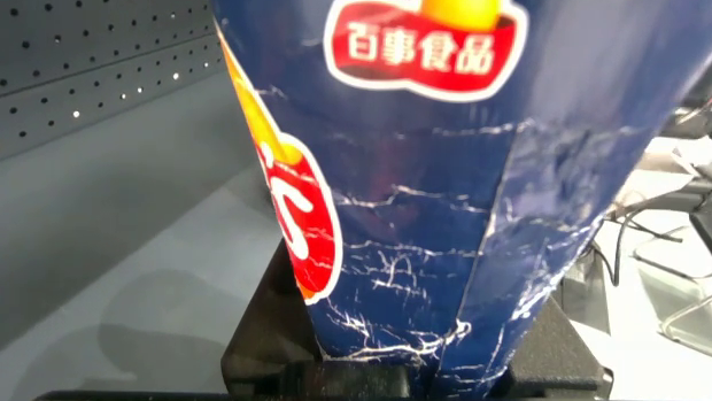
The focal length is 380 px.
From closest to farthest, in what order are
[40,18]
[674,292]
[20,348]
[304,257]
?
1. [304,257]
2. [20,348]
3. [40,18]
4. [674,292]

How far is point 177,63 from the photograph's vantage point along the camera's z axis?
1.476 ft

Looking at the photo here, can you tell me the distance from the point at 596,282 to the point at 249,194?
44.7 centimetres

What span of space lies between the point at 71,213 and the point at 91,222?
0.70 inches

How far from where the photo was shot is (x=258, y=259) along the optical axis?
1.087 ft

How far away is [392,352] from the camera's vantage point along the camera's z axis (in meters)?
0.067

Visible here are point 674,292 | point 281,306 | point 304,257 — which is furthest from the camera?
point 674,292

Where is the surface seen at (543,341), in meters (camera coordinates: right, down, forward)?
(0.037, 0.028, 0.075)

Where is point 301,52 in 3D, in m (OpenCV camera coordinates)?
(-0.006, -0.015, 0.040)

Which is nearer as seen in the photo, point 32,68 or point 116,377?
point 116,377

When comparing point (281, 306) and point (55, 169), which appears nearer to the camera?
point (281, 306)

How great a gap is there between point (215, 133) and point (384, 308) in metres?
0.421

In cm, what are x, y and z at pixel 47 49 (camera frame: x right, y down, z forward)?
(-25.1, -12.2, 31.1)

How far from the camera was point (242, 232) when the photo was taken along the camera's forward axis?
13.63 inches

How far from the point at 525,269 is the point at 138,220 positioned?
0.338m

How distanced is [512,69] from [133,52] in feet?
1.463

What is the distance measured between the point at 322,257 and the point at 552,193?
0.033 m

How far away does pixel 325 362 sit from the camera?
71 mm

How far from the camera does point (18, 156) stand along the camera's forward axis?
1.072 feet

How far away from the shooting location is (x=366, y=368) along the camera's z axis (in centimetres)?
6.9

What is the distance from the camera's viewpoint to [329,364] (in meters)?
0.070

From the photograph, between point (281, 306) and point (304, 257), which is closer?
point (304, 257)

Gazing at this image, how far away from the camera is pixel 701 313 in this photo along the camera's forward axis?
111.2cm
